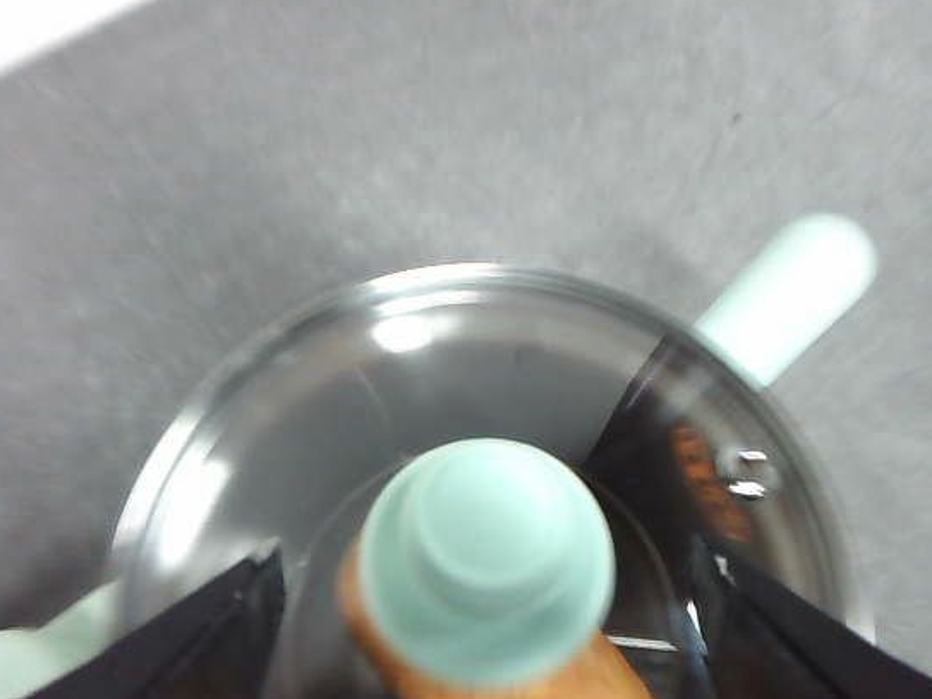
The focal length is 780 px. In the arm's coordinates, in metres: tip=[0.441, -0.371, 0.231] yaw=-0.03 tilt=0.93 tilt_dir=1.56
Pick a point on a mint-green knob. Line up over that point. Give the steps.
Mint-green knob: at (488, 560)
Where the gripper would land: (495, 579)
Gap right in the picture ≈ -0.001 m
Gap up in the picture ≈ 0.003 m
Picture right, in the arm's axes = (cos(yaw), sin(yaw)) = (cos(-0.03), sin(-0.03)) = (1.000, -0.030)
Picture up, in the arm's axes = (-sin(yaw), cos(yaw)) = (0.030, 1.000)
Move = gap right × picture right + gap up × picture up = -0.001 × (1.000, -0.030) + 0.003 × (0.030, 1.000) = (-0.001, 0.003) m
Target = tip + move = (0.441, -0.371) + (-0.001, 0.003) = (0.440, -0.368) m
Length of the move = √((-0.001)² + 0.003²) = 0.003 m
Lined up before the move (within 0.02 m)? 0.003 < 0.02, so yes
